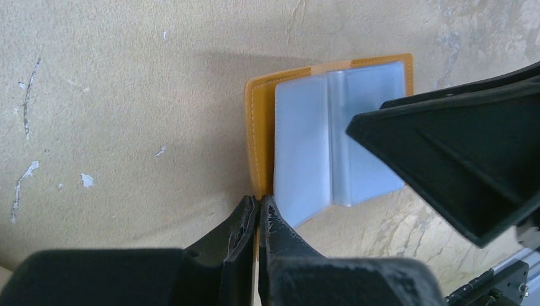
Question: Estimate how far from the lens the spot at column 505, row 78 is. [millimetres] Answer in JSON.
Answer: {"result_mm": 144}

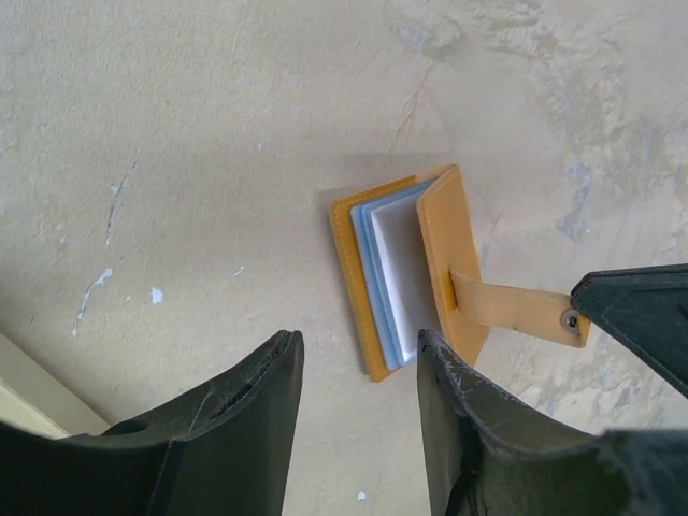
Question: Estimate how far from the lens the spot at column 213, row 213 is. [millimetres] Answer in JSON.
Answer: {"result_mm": 214}

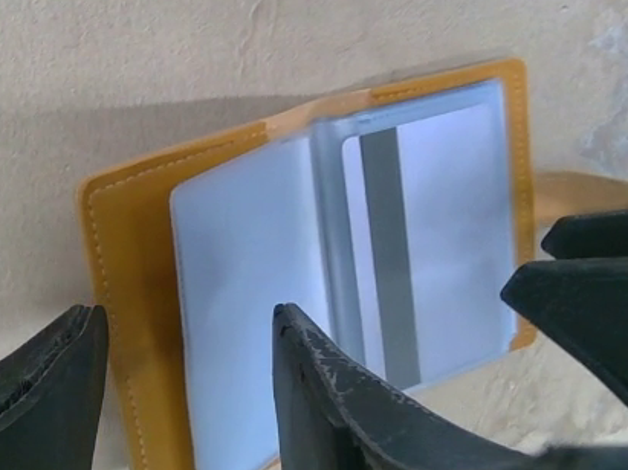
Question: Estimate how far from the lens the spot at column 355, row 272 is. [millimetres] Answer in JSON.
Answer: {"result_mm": 203}

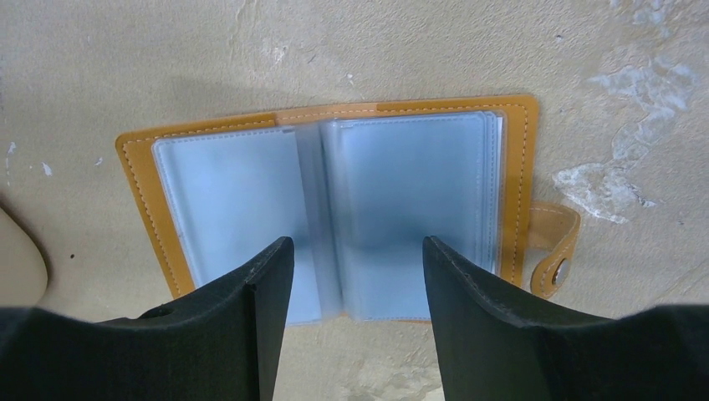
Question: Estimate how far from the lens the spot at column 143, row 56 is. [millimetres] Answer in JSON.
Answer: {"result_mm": 157}

